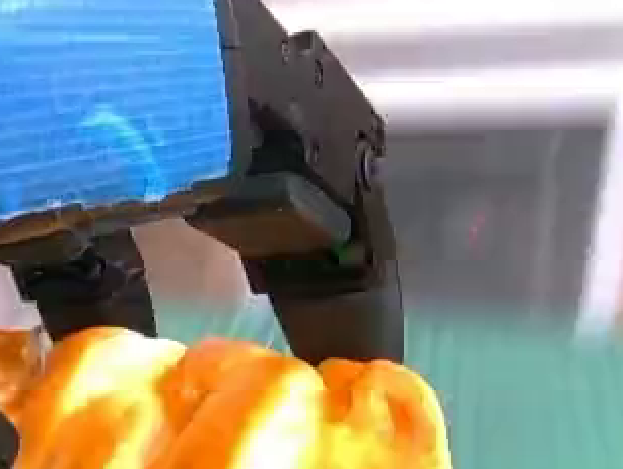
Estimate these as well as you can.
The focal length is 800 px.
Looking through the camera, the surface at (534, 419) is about 12.3 in away.
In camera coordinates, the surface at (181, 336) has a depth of 14.9 in.
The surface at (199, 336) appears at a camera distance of 14.9 in.
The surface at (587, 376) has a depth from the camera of 13.4 in.
